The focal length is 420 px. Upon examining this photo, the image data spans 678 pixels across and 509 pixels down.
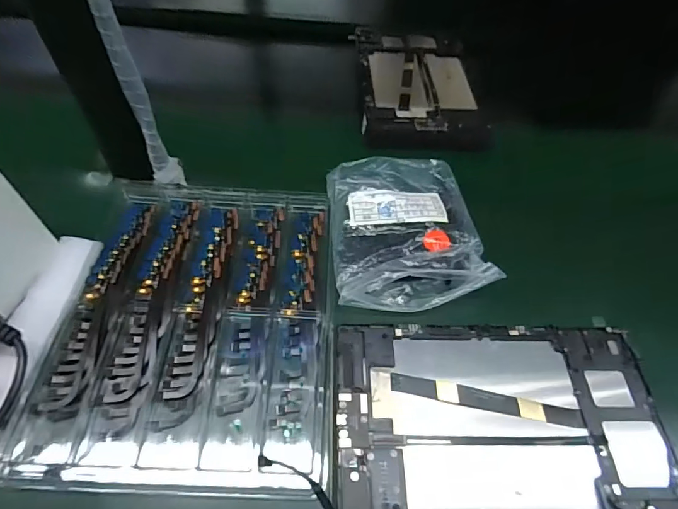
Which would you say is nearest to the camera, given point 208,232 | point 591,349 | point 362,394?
point 362,394

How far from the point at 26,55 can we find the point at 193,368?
1.28 meters

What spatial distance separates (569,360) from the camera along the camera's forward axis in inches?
12.93

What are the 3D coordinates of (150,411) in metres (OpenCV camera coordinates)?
(-0.139, 0.116, 0.310)

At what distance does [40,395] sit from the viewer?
30.5cm

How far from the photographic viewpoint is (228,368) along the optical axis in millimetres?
329

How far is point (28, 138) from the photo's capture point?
1.27 metres

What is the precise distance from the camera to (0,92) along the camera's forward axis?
1166mm

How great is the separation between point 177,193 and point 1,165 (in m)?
1.19

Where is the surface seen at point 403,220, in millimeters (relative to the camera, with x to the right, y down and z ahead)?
(63, -33, 409)

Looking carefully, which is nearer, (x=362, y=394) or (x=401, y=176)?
(x=362, y=394)

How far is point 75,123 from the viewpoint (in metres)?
1.33

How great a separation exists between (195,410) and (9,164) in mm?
1371

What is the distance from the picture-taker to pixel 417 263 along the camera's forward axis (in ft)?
1.23

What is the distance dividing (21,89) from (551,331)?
146.6 cm

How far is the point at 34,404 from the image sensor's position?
0.988 ft

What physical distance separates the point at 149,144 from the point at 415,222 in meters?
0.26

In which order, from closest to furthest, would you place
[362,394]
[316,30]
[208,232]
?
[362,394] → [208,232] → [316,30]

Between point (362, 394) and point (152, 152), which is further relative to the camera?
point (152, 152)

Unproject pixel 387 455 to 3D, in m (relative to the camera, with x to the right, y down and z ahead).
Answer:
(0.032, 0.135, 0.282)

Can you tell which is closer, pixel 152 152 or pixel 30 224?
pixel 30 224

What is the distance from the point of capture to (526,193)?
555 millimetres

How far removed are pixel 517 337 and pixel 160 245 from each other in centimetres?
32.1
